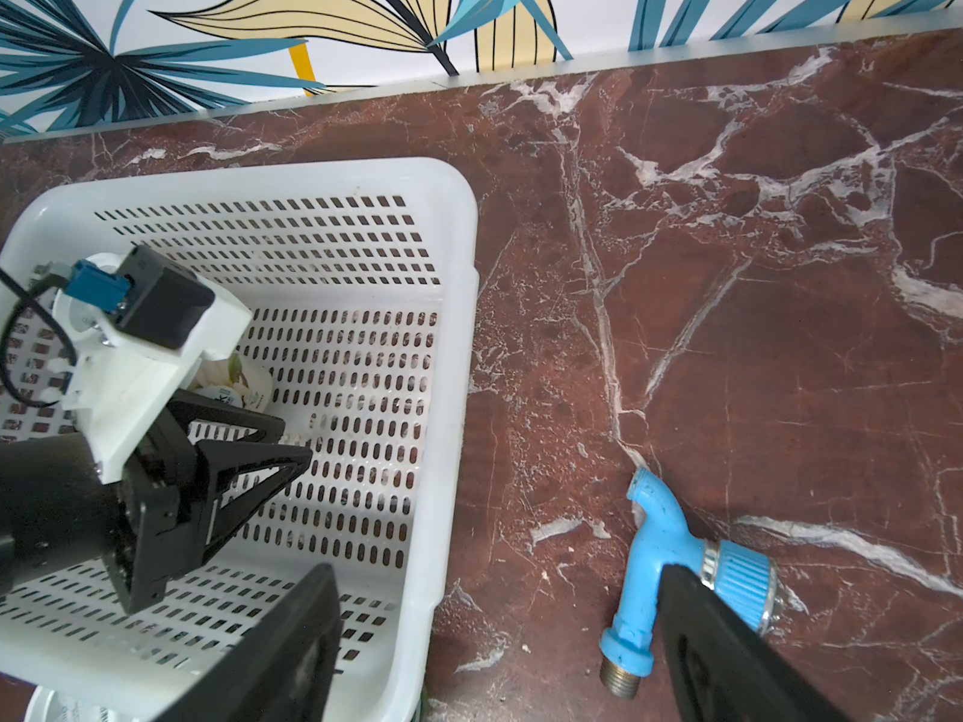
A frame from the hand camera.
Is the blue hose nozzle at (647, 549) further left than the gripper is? No.
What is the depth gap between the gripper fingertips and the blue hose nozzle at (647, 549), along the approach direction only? Estimated 95mm.
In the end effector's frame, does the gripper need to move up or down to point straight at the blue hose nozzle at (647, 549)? Go down.
